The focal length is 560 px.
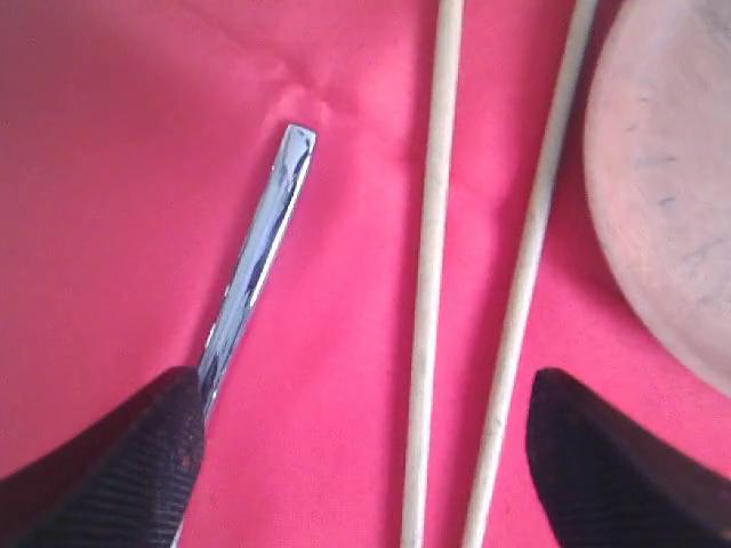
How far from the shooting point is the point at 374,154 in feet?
0.549

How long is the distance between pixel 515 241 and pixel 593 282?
0.080 ft

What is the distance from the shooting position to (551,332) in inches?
6.46

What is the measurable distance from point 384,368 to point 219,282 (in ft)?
0.191

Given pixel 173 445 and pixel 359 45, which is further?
pixel 359 45

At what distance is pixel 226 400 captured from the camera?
0.598ft

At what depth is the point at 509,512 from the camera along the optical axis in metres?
0.171

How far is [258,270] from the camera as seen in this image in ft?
0.576

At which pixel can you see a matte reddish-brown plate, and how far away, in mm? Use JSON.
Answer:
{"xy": [674, 183], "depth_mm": 149}

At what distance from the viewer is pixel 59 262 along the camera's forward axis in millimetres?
185

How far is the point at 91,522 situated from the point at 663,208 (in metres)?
0.145

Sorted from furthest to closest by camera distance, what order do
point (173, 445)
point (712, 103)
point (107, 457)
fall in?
point (712, 103), point (173, 445), point (107, 457)

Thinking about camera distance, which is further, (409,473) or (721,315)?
(409,473)

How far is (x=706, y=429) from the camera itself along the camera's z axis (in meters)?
0.161

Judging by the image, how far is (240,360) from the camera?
0.180 m

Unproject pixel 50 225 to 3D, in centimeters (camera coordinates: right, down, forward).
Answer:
(-10.1, -0.8, 18.4)

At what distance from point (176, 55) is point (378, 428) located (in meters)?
0.130

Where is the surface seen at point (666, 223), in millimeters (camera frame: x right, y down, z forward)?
(80, -8, 150)

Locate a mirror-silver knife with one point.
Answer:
[262,263]
